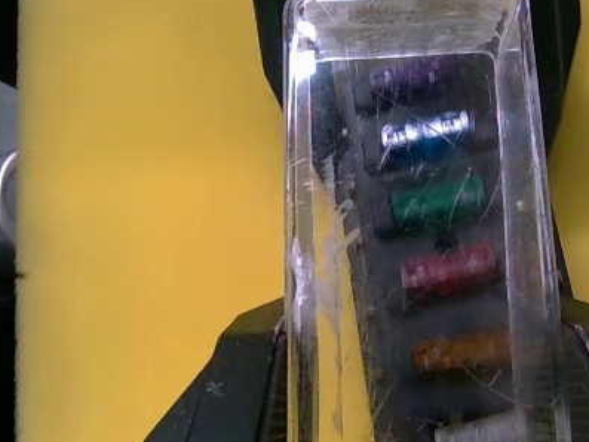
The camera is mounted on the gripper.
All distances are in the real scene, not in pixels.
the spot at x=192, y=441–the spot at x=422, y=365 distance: 4.8 cm
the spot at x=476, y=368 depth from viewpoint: 9.3 cm
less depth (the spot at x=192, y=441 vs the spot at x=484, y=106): the spot at x=192, y=441
